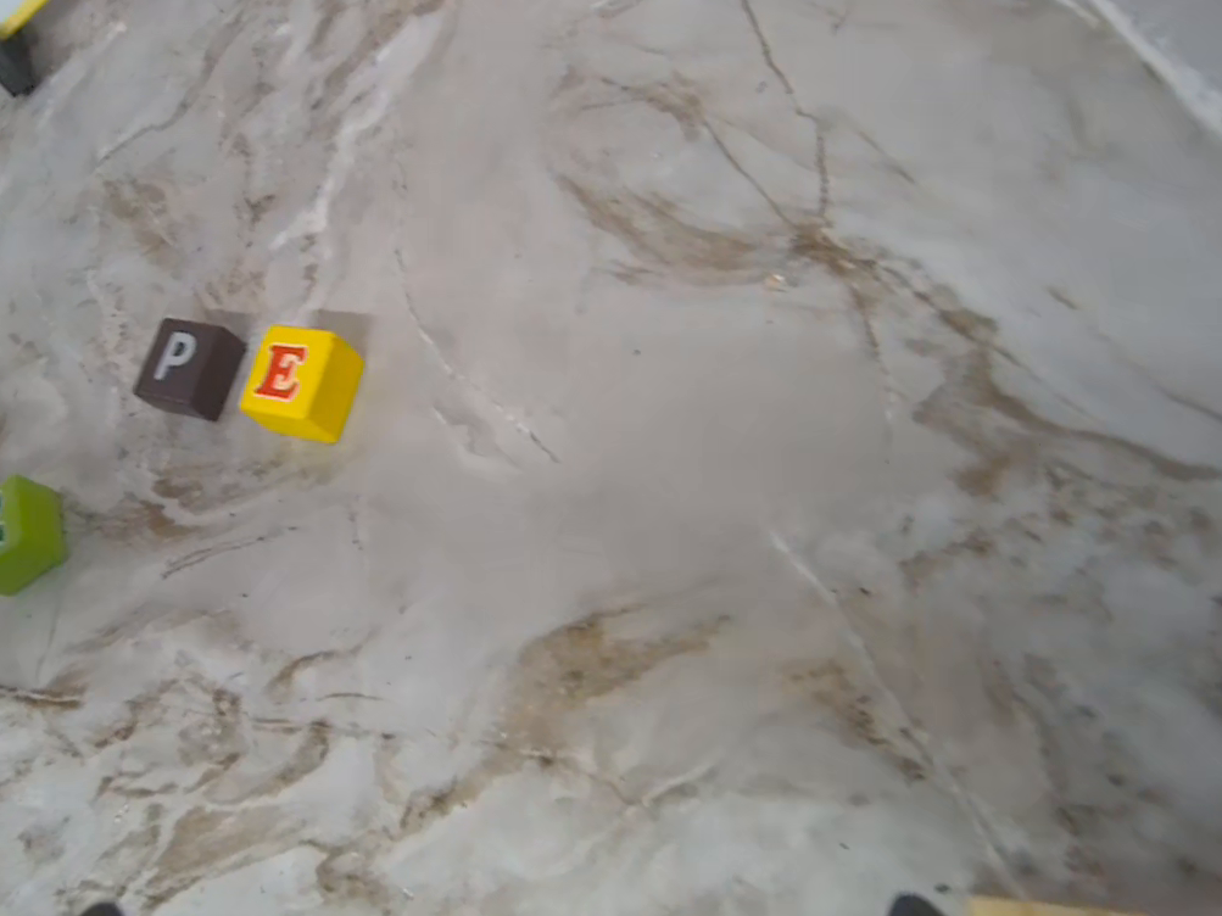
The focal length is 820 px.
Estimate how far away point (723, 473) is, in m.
0.215
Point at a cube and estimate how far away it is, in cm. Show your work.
Location: (16, 546)
Opposite edges: (8, 595), (18, 476)
Size in the image = sqrt((18 - 8)^2 + (595 - 476)^2) = 119 px
Real size: about 4.0 cm
Distance = focal length * real size / size in the image = 820 * 4.0 / 119 = 27.6 cm
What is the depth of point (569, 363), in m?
0.243
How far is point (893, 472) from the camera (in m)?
0.199
